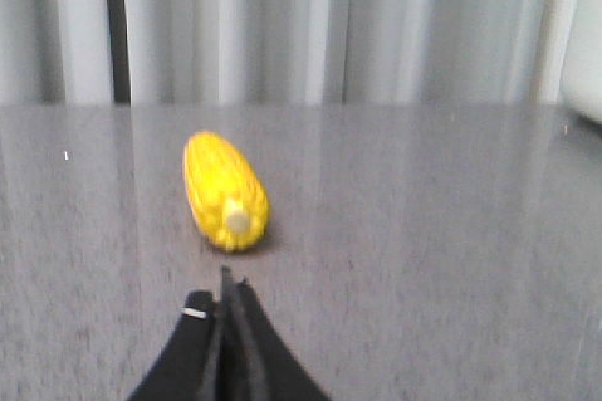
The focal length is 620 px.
[request] How far is the corn from my fingertips?
[reply] Approximately 278 millimetres
